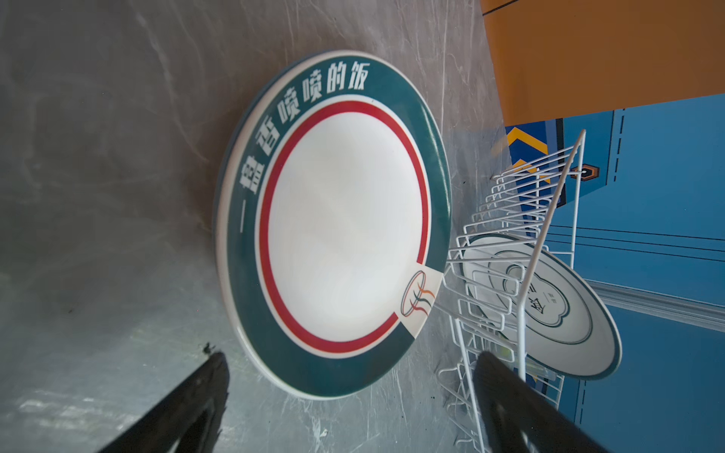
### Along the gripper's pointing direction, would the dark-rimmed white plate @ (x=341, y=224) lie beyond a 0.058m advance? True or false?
True.

